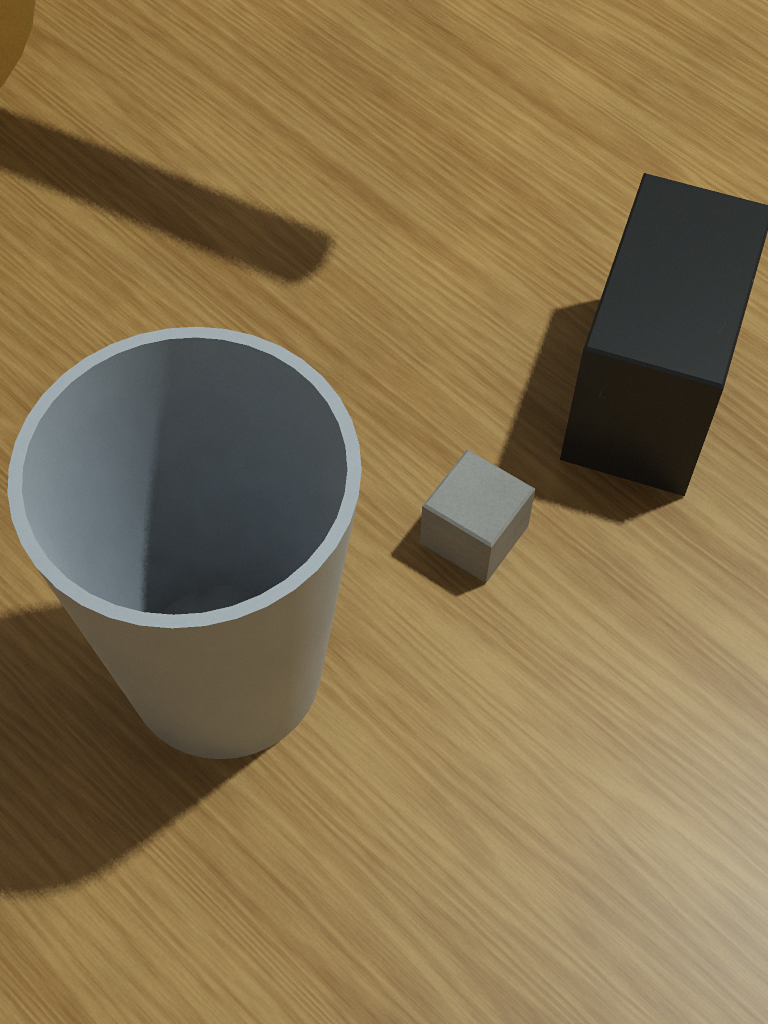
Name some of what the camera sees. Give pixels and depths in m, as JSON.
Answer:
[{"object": "cup", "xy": [194, 526], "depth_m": 0.392}]

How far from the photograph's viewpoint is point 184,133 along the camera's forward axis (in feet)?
1.660

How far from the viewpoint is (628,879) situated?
0.381 m

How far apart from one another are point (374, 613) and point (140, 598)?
0.065m

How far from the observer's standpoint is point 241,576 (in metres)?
0.412

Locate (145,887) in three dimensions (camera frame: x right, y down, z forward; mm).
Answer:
(-60, 95, 378)

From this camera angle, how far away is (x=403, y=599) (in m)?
0.419

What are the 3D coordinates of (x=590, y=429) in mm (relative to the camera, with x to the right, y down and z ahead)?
(58, -23, 424)

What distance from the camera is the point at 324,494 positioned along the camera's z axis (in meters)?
0.351

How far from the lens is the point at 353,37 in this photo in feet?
1.737

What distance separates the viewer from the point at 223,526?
0.394m

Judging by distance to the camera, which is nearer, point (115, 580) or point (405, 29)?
point (115, 580)

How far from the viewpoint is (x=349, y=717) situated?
402 millimetres

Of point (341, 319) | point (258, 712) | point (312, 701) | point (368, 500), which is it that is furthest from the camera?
point (341, 319)

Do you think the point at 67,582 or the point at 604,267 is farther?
the point at 604,267

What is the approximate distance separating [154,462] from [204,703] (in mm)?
61

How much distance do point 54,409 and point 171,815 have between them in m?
0.118

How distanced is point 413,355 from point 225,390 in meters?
0.122
